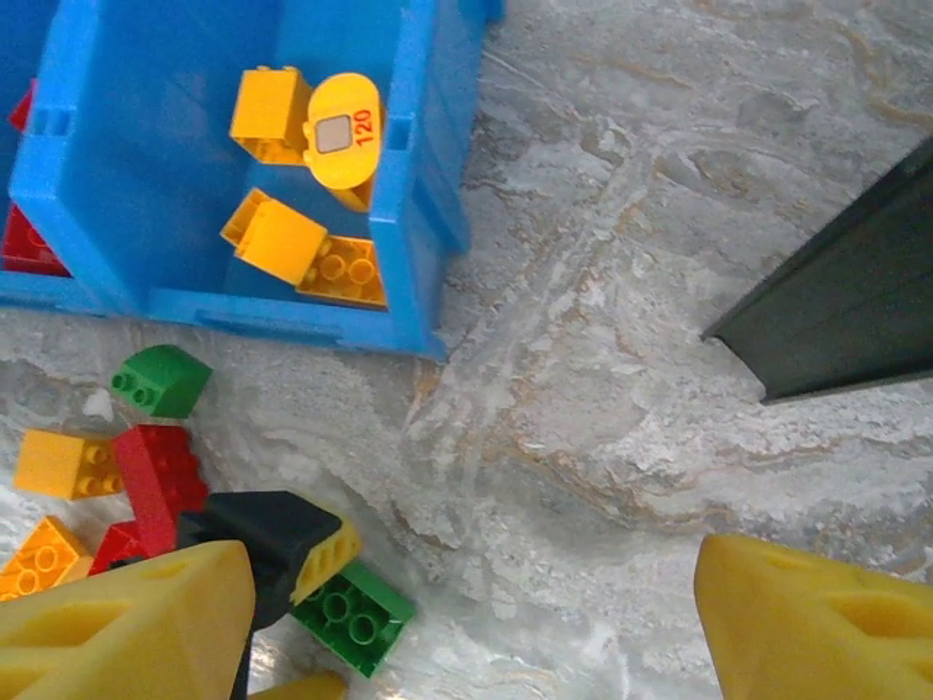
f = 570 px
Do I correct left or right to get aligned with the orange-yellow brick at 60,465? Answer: left
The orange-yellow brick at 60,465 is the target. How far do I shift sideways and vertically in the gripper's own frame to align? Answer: 21.2 cm to the left, 10.7 cm down
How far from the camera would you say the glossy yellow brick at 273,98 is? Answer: 29.7 cm
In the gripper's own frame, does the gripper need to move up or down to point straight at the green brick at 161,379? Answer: down
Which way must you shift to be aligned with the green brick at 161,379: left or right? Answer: left
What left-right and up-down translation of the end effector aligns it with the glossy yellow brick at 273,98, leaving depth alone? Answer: 10.2 cm to the left, 6.5 cm up
